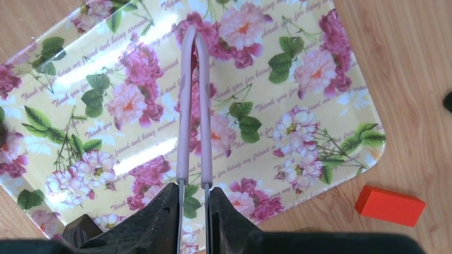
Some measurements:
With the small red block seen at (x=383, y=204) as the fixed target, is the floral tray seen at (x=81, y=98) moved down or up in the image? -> Down.
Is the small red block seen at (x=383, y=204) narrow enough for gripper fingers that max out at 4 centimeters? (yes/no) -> Yes.
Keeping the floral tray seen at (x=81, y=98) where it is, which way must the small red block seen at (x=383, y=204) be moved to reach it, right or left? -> Left.
